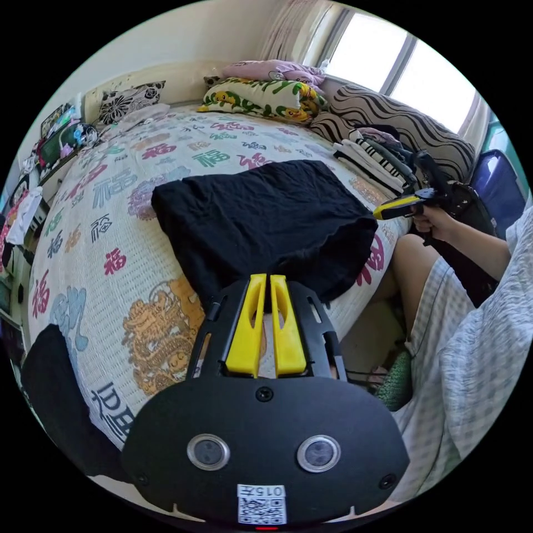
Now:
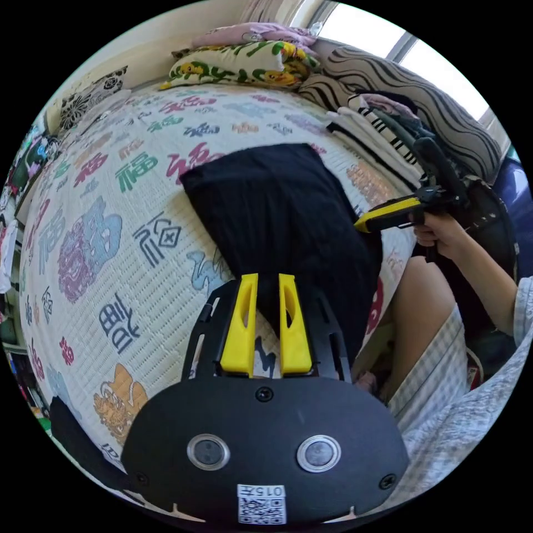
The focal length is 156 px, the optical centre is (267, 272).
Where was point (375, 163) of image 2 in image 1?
[368, 178]
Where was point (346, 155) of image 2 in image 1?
[348, 172]
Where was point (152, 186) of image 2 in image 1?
[231, 167]
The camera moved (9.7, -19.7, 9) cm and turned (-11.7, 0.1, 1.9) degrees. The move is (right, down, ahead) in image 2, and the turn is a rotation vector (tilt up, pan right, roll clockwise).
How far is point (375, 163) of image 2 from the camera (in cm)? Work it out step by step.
In image 1: (368, 178)
Lens distortion: too large to triangulate
Estimated depth: about 38.7 cm
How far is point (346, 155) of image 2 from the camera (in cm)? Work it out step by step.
In image 1: (348, 172)
Lens distortion: too large to triangulate
Estimated depth: about 36.3 cm
